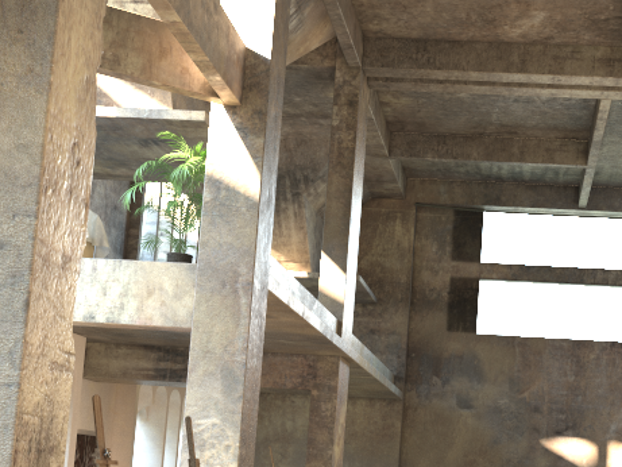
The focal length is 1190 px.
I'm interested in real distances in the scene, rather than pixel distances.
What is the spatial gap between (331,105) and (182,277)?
33.8 feet

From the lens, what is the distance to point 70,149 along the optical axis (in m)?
6.11

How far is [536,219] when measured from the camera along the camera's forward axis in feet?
191

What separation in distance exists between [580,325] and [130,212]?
3659cm

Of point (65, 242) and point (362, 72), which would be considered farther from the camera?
point (362, 72)

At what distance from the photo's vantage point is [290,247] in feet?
88.3

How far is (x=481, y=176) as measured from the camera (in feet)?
94.5

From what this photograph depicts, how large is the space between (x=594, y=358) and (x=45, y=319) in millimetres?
23918

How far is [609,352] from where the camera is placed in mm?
28149

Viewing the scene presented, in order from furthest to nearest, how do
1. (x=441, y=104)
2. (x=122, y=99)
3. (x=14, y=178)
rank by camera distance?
(x=441, y=104) > (x=122, y=99) > (x=14, y=178)

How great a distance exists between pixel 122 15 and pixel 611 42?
33.2ft

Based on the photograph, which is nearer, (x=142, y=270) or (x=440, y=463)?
(x=142, y=270)

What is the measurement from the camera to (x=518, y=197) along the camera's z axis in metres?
29.0

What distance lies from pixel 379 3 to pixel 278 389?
21.3 ft

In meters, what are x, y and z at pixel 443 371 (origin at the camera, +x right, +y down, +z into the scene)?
(3.22, 3.38, 28.75)

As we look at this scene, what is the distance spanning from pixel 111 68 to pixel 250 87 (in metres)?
1.51

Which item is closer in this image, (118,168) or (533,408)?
(118,168)

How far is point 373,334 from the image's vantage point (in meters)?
28.9

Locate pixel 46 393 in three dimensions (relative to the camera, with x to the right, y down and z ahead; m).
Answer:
(-1.27, 0.78, 5.86)

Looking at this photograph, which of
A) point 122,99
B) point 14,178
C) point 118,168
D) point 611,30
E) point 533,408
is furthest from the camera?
point 533,408

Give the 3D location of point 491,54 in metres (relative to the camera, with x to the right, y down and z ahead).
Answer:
(3.08, -3.02, 20.34)

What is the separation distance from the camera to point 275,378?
19.8 meters

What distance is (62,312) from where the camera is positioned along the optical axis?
6041 millimetres
